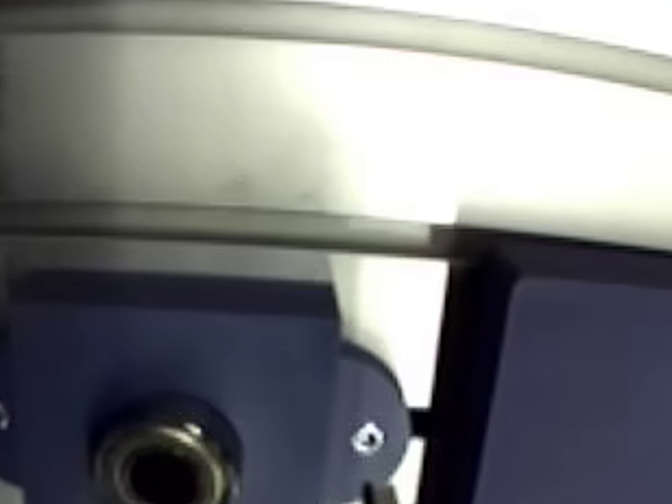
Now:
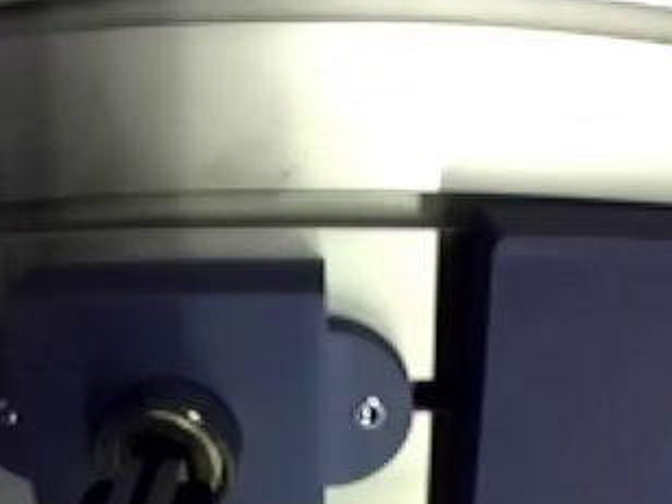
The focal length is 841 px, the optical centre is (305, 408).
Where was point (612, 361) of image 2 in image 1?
[604, 399]
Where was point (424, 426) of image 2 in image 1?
[417, 453]
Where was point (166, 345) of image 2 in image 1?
[176, 361]
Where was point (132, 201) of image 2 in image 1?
[145, 211]
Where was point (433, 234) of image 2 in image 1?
[443, 266]
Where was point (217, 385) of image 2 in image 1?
[224, 403]
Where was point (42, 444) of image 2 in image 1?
[38, 451]
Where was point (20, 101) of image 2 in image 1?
[38, 99]
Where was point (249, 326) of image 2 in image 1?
[262, 347]
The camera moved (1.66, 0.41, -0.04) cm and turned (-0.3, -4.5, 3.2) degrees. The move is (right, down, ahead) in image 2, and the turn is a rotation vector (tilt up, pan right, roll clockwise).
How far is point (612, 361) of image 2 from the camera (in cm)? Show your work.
Match in image 1: (604, 399)
Lens distortion: too large to triangulate
Depth by eye: about 20.7 cm
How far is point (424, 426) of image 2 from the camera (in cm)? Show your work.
Match in image 1: (417, 453)
Lens distortion: small
Without the rotation = (417, 453) rotated by (0.3, 4.5, -3.2) degrees = (487, 441)
Parallax in x = 487 - 424 = 63 px
Pixels from centre = 487 - 305 = 182 px
Depth = (focal length * move right - pixels from centre * move ahead) / parallax = (841 * 1.66 - 182 * (-0.04)) / 63 = (1396.06 - (-7.28)) / 63 = 1403.34 / 63 = 22.3 cm
